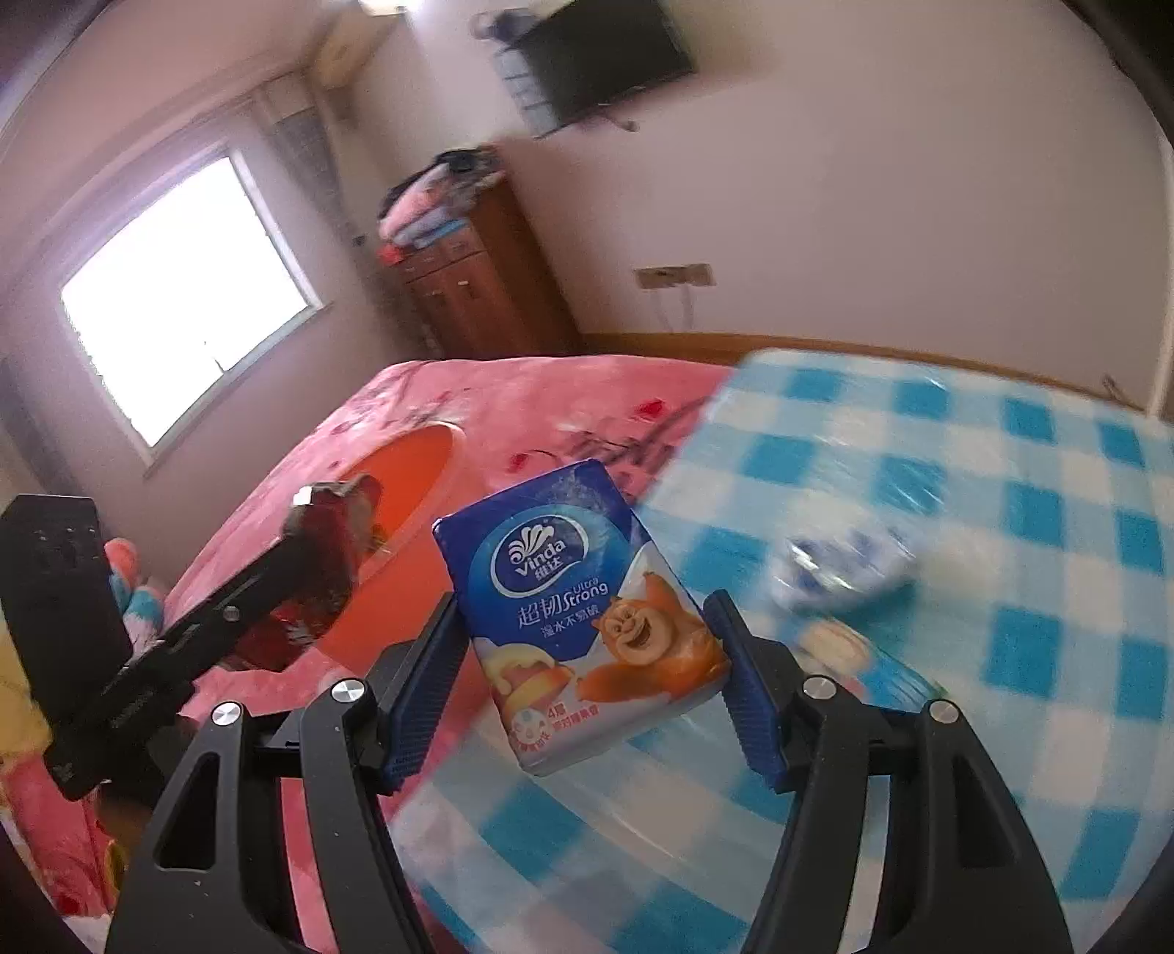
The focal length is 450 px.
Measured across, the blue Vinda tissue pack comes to 5.1cm.
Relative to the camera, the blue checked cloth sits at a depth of 25.1cm.
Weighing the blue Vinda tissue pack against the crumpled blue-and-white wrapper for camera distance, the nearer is the blue Vinda tissue pack.
